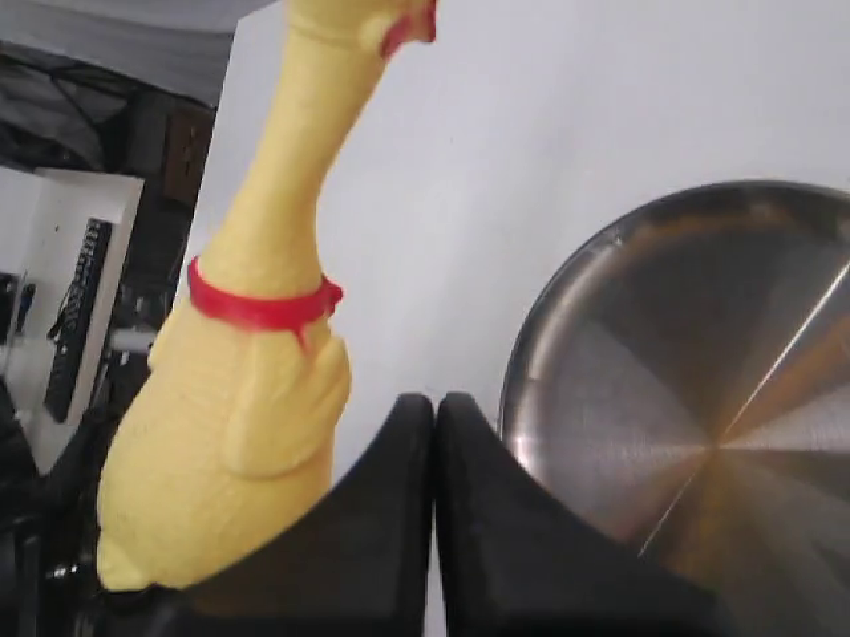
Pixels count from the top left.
Q1. How far does the red collar at (253, 315) sit to either side of the jaws?
A1. 0.068 m left

Q2. Is the chicken at (222, 450) within a radius of 0.1 m around the gripper fingertips?
A2. No

Q3. What is the forward (approach-axis) distance from the jaw tips to the red collar at (253, 315)?
A3. 0.139 m

